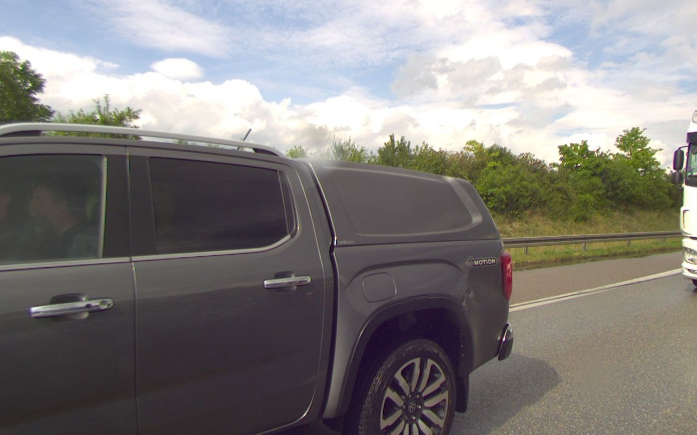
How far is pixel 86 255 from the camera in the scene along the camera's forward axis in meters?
2.01

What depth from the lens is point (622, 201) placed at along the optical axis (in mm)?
38644

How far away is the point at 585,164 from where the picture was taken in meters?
37.3

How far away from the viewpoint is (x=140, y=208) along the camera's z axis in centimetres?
218

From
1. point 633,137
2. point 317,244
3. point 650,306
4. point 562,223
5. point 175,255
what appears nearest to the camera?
point 175,255

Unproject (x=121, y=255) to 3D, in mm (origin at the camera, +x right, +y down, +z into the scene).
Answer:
(-899, 142, 2096)

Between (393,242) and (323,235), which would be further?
(393,242)

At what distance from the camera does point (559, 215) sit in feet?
101

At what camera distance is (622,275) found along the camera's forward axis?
12.4 metres

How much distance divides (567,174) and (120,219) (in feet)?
114

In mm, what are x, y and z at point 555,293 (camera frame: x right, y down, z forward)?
(3908, 1386, 9549)

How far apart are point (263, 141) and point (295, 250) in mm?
614

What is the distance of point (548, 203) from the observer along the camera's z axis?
3119 cm

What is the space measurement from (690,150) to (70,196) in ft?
36.5

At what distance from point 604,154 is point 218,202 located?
41.5 m

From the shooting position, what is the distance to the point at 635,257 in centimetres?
1731

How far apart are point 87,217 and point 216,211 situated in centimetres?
56

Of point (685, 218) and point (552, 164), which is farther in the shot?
point (552, 164)

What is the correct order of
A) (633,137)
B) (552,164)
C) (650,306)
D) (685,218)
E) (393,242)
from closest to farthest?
1. (393,242)
2. (650,306)
3. (685,218)
4. (552,164)
5. (633,137)

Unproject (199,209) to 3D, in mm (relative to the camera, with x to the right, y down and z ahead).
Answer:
(-658, -33, 2324)

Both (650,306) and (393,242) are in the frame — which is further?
(650,306)

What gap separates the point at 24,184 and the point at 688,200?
36.3ft

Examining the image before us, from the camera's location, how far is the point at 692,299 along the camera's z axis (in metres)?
8.85
